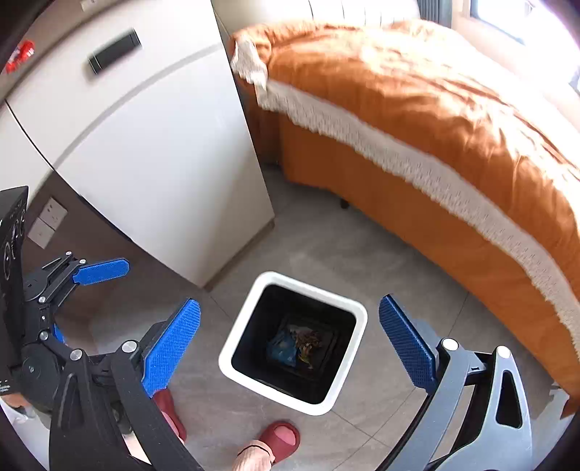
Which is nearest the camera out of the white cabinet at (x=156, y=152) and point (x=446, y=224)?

the white cabinet at (x=156, y=152)

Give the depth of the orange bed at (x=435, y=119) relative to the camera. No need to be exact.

about 28 centimeters

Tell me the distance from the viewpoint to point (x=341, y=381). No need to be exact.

about 29 centimeters

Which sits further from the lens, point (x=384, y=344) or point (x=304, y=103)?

point (x=384, y=344)

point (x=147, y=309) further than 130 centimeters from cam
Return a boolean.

false

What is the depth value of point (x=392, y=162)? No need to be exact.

about 39 centimeters

